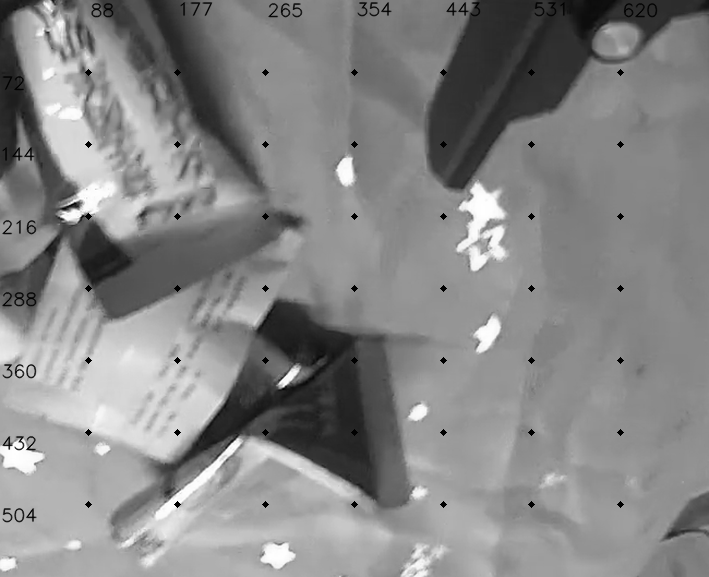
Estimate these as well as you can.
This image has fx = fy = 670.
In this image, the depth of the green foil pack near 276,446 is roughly 164 millimeters.
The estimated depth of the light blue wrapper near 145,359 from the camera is 154 millimeters.
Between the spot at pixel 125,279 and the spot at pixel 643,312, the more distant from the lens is the spot at pixel 643,312.
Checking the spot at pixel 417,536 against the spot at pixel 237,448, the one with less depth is the spot at pixel 237,448.
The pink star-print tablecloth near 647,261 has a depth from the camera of 172 millimeters.
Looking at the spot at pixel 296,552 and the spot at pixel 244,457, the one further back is the spot at pixel 296,552.
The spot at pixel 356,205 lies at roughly 156 millimeters from the camera.
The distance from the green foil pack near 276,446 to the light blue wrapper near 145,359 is 39 millimeters.
